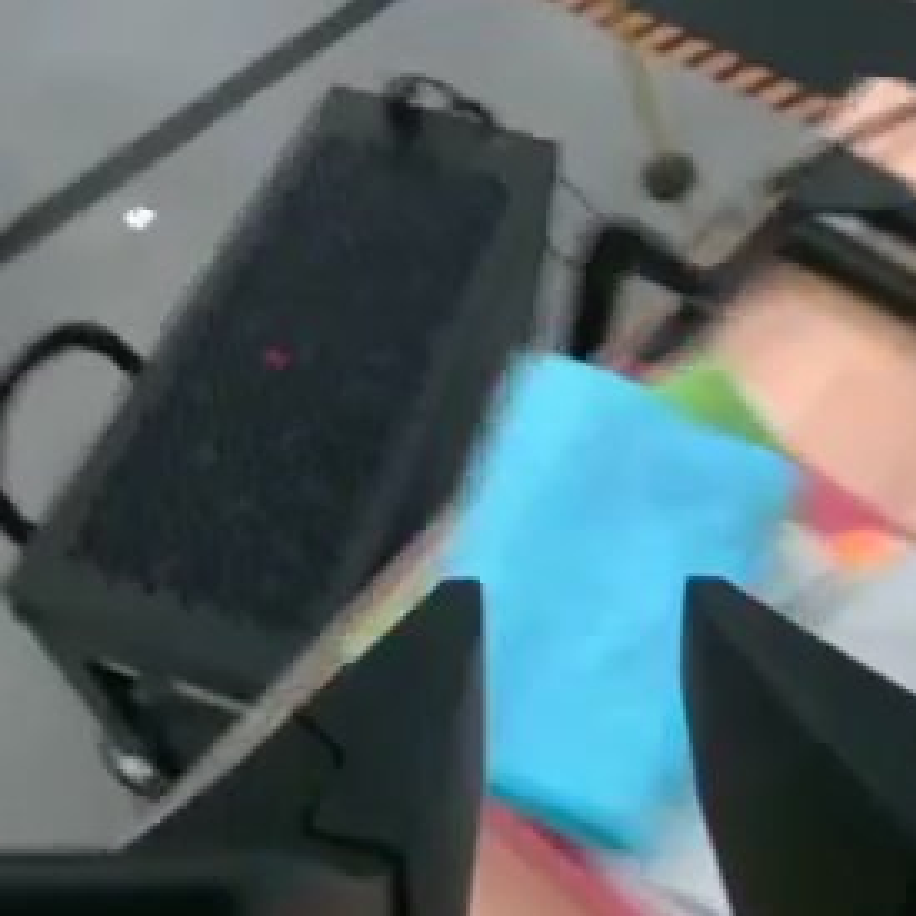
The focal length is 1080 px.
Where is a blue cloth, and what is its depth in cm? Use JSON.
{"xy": [624, 501], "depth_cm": 38.6}
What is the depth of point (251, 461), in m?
0.811
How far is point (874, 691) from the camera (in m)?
0.079
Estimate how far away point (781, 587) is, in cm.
40.4
